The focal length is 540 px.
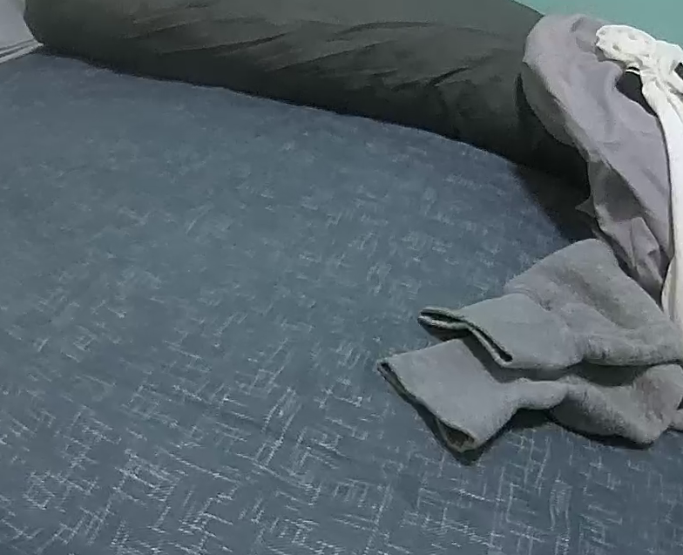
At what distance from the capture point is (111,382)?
22.2 centimetres

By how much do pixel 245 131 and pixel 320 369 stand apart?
0.952 ft

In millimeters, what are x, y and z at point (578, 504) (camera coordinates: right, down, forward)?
(111, 100, 215)

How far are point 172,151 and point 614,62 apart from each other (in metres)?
0.408

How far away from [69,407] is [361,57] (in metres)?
0.426

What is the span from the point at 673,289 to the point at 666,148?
0.120 metres

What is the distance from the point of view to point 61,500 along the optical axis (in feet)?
0.557

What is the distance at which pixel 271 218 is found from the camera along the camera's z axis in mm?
360

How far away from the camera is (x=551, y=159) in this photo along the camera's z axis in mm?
509

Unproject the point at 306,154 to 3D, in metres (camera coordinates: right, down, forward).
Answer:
(-0.030, -0.106, 0.451)

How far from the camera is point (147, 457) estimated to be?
0.195 m

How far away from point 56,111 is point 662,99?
1.828ft

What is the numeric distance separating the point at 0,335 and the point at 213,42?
1.319 ft

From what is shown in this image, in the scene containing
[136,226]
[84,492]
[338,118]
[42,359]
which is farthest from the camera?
[338,118]

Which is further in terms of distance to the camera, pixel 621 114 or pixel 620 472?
pixel 621 114

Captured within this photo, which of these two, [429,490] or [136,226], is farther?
[136,226]

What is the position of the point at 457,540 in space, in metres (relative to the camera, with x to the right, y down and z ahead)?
(0.047, 0.102, 0.190)

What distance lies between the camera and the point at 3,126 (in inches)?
16.72

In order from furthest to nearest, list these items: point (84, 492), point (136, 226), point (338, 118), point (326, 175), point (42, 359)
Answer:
point (338, 118)
point (326, 175)
point (136, 226)
point (42, 359)
point (84, 492)

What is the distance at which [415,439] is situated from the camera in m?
0.229

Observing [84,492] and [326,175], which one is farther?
[326,175]

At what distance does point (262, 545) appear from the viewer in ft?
0.569

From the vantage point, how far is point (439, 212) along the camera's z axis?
413 mm
